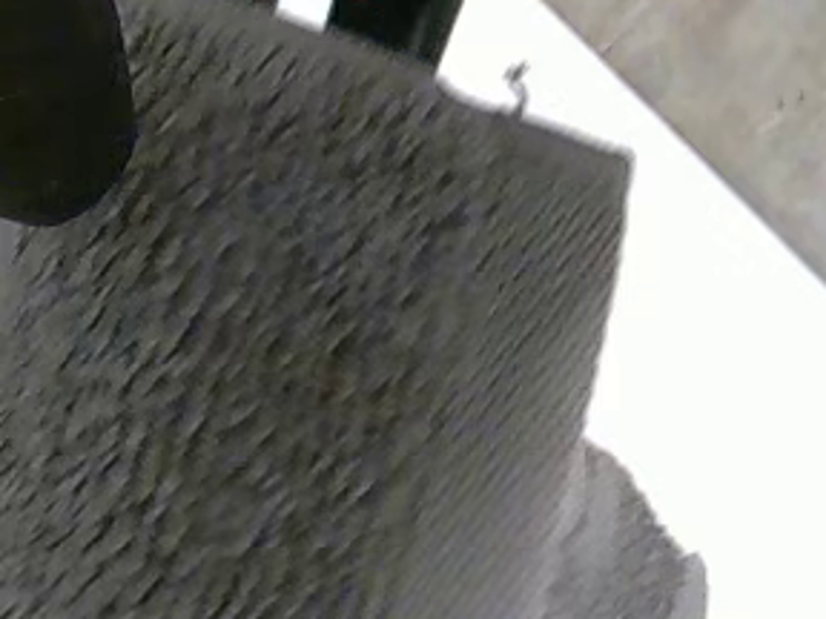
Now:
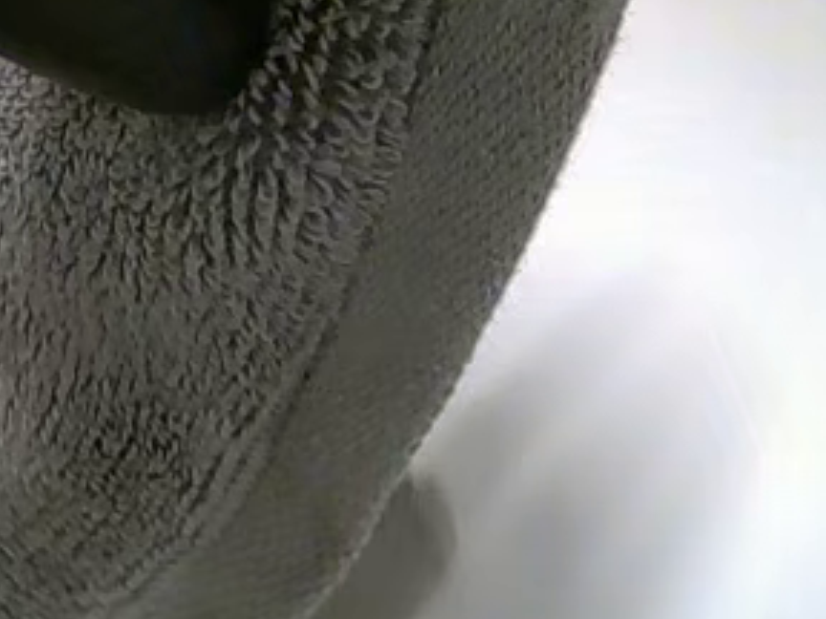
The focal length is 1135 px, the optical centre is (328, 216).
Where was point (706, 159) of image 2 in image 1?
[795, 546]
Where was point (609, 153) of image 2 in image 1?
[705, 517]
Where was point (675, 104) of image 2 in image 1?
[771, 477]
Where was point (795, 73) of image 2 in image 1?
out of view
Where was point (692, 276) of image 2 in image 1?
out of view
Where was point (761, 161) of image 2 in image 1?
out of view
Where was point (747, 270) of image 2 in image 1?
out of view
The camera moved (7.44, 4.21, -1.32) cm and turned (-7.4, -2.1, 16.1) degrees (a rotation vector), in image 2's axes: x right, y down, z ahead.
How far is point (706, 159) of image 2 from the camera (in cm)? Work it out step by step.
In image 1: (795, 546)
Lens distortion: small
With the camera's turn undone = (795, 546) rotated by (7.4, 2.1, -16.1) degrees = (887, 252)
Shift in x = 887 - 706 = 181 px
Pixels from centre = 887 - 328 = 559 px
Depth = (focal length * move right - pixels from centre * move ahead) / shift = (1135 * 7.44 - 559 * (-1.32)) / 181 = (8444.4 - (-737.88)) / 181 = 9182.28 / 181 = 50.7 cm
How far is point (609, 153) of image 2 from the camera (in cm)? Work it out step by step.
In image 1: (705, 517)
Lens distortion: small
With the camera's turn undone = (705, 517) rotated by (7.4, 2.1, -16.1) degrees = (792, 249)
Shift in x = 792 - 609 = 183 px
Pixels from centre = 792 - 328 = 464 px
Depth = (focal length * move right - pixels from centre * move ahead) / shift = (1135 * 7.44 - 464 * (-1.32)) / 183 = (8444.4 - (-612.48)) / 183 = 9056.88 / 183 = 49.5 cm
